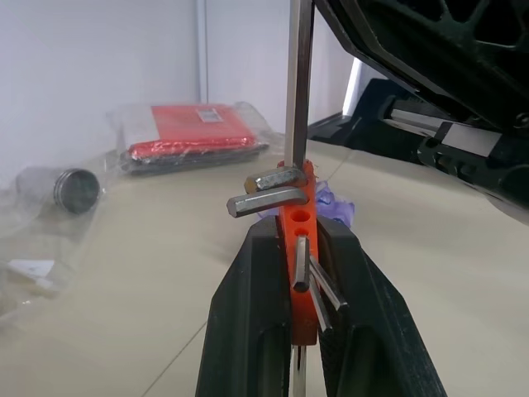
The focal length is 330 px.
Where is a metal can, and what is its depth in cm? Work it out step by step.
Position in the image: (71, 190)
Endpoints: (16, 189), (99, 192)
Size in pixels = √((99 - 16)² + (192 - 189)²) = 83 px
Actual size ≈ 10.3 cm
Distance = focal length × actual size / size in pixels = 330 × 10.3 / 83 = 41.0 cm
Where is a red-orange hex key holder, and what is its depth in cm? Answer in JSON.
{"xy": [298, 223], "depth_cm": 7.9}
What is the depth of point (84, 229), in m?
0.37
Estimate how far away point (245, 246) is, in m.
0.08
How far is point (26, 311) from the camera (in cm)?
27.3
